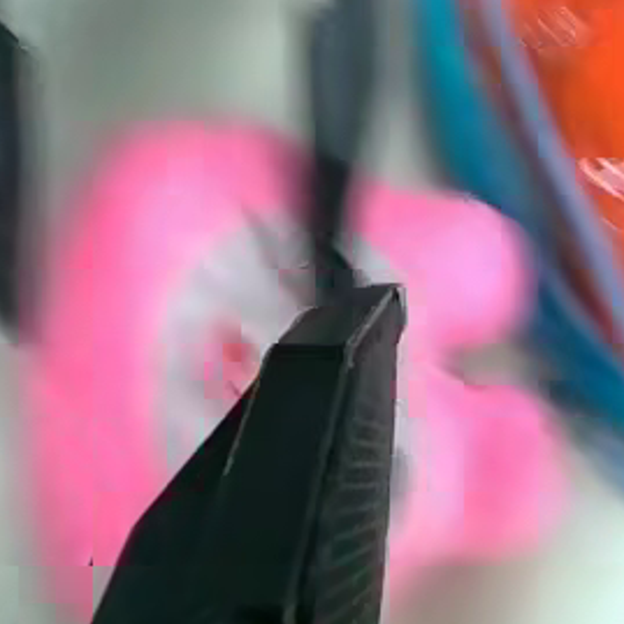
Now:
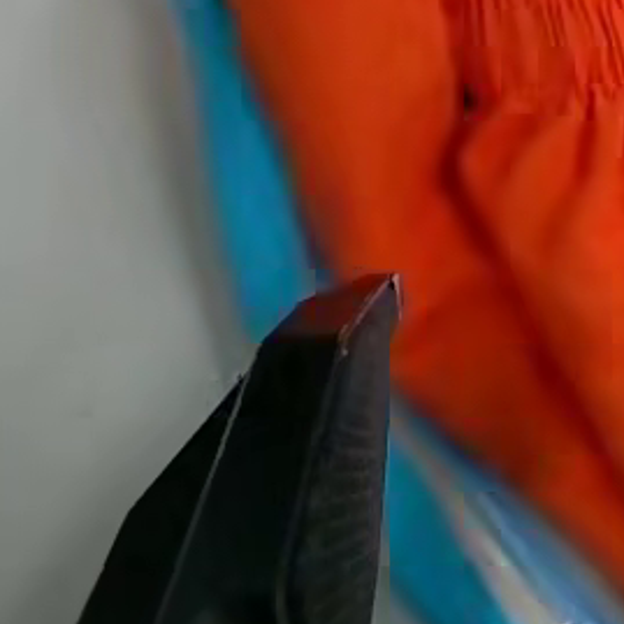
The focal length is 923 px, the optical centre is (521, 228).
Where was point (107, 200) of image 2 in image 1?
hidden
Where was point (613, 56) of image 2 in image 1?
out of view
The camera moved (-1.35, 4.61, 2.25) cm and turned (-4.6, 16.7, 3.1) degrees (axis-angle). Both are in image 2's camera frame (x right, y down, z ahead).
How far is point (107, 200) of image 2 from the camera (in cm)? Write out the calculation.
In image 1: hidden, so can't triangulate
Depth ~ 14.5 cm
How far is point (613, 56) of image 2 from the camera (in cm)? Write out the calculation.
In image 1: out of view, so can't triangulate
Depth ~ 17.2 cm
